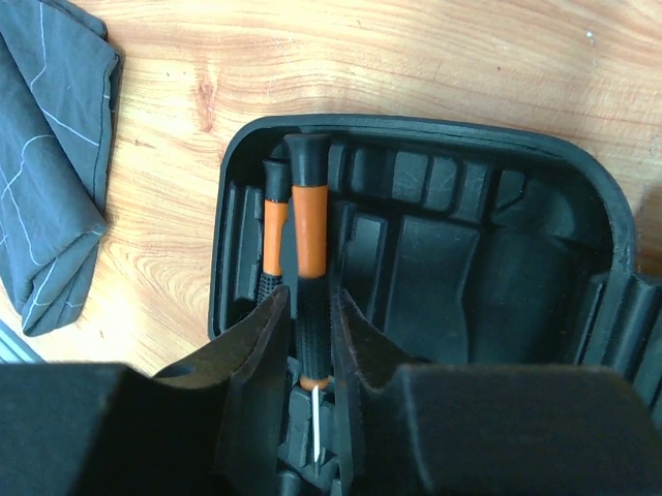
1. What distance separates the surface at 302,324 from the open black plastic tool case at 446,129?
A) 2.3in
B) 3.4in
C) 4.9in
B) 3.4in
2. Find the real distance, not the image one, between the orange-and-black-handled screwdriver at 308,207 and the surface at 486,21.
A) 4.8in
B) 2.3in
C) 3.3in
C) 3.3in
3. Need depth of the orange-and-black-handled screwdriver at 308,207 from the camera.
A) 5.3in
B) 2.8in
A) 5.3in
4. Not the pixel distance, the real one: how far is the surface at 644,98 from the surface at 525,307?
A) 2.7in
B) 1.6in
A) 2.7in
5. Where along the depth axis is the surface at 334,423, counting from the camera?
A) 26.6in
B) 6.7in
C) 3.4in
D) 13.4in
B) 6.7in
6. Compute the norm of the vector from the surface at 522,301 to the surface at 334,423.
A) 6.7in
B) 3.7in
B) 3.7in
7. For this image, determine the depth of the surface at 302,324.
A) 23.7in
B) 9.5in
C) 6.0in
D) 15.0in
C) 6.0in
